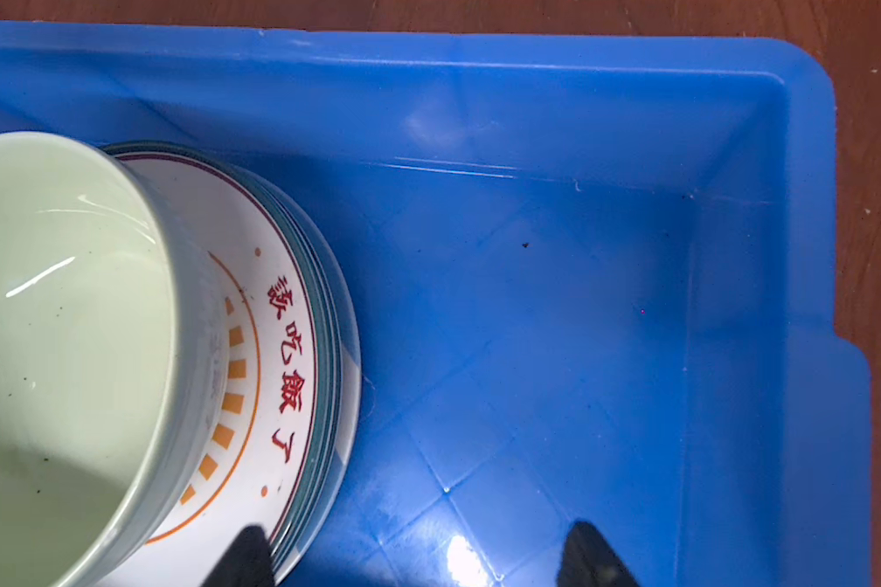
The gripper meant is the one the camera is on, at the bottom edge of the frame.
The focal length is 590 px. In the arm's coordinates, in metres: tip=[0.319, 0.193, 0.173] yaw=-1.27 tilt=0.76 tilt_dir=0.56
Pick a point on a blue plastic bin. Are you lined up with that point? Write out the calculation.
Blue plastic bin: at (568, 203)
Going straight down, the gripper lands at: (501, 455)
Gap right in the image ≈ 0.034 m
Gap up in the image ≈ 0.099 m
Image right, in the arm's axes = (cos(yaw), sin(yaw)) = (cos(-1.27), sin(-1.27)) = (0.296, -0.955)
Image up, in the arm's axes = (-sin(yaw), cos(yaw)) = (0.955, 0.296)
Move = gap right × image right + gap up × image up = 0.034 × (0.296, -0.955) + 0.099 × (0.955, 0.296) = (0.105, -0.003) m
New position = tip + move = (0.319, 0.193) + (0.105, -0.003) = (0.424, 0.190) m
Distance to move = √(0.105² + (-0.003)²) = 0.105 m
Lined up (within 0.02 m)? 0.105 ≥ 0.02, so no
